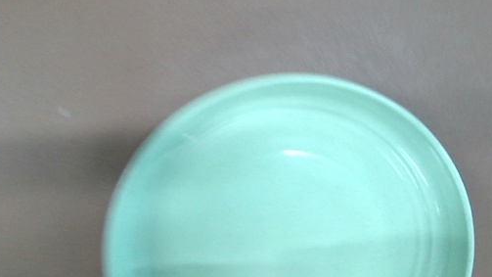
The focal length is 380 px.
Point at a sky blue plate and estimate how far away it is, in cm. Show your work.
Location: (298, 191)
Endpoints: (114, 195), (472, 238)
Apparent size = √((472 - 114)² + (238 - 195)²) = 361 px
True size ≈ 19.0 cm
Distance = focal length × true size / apparent size = 380 × 19.0 / 361 = 20.0 cm
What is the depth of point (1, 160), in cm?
21.1
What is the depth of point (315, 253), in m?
0.22
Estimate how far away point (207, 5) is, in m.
0.20
